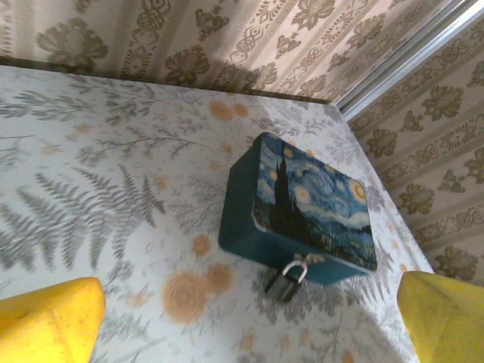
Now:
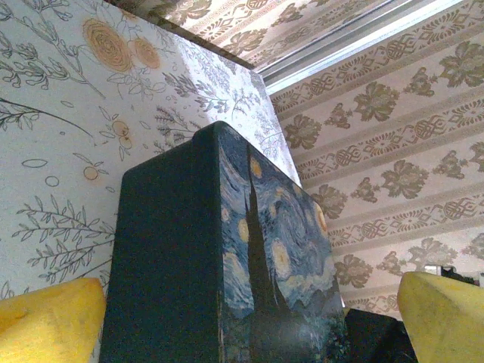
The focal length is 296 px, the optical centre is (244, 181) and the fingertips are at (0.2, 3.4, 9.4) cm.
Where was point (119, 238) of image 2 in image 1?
[227, 194]
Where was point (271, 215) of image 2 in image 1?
[298, 174]
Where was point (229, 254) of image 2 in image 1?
[262, 180]
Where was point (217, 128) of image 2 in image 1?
[260, 134]
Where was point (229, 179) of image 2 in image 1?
[267, 154]
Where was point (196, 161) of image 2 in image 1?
[253, 149]
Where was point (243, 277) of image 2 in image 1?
[270, 191]
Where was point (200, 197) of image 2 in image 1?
[252, 161]
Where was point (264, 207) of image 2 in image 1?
[292, 170]
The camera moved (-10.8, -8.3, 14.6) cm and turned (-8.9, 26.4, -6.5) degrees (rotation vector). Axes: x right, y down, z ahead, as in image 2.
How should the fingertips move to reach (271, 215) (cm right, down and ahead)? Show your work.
In image 1: (298, 174)
Lens distortion: small
Corrected for the turn = (298, 174) rotated by (8.9, -26.4, 6.5) degrees = (162, 124)
Parallax in x = 162 - 271 = -109 px
Pixels from centre = 162 - 244 = -82 px
Depth = (focal length * move right - pixels from centre * move ahead) / parallax = (296 * (-10.8) - (-82) * 14.6) / (-109) = (-3196.8 - (-1197.2)) / (-109) = -1999.6 / (-109) = 18.3 cm
Right of the camera = (x - centre x) * depth / focal length = (271 - 244) * 18.3 / 296 = 1.7 cm
Down from the camera = (y - centre y) * depth / focal length = (215 - 181) * 18.3 / 296 = 2.1 cm
Offset = (right, down, depth) - fingertips = (1.7, 2.1, 18.3) - (0.2, 3.4, 9.4) = (1.5, -1.3, 8.9) cm
Would closing now pinch that exact spot? no
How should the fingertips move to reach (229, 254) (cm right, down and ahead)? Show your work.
In image 1: (262, 180)
Lens distortion: small
Corrected for the turn = (262, 180) rotated by (8.9, -26.4, 6.5) degrees = (121, 125)
Parallax in y = 125 - 254 = -129 px
Pixels from centre = 125 - 181 = -56 px
Depth = (focal length * move down - pixels from centre * move ahead) / parallax = (296 * (-8.3) - (-56) * 14.6) / (-129) = (-2456.8 - (-817.6)) / (-129) = -1639.2 / (-129) = 12.7 cm
Right of the camera = (x - centre x) * depth / focal length = (229 - 244) * 12.7 / 296 = -0.6 cm
Down from the camera = (y - centre y) * depth / focal length = (254 - 181) * 12.7 / 296 = 3.1 cm
Offset = (right, down, depth) - fingertips = (-0.6, 3.1, 12.7) - (0.2, 3.4, 9.4) = (-0.8, -0.3, 3.3) cm
Would closing now pinch that exact spot? no
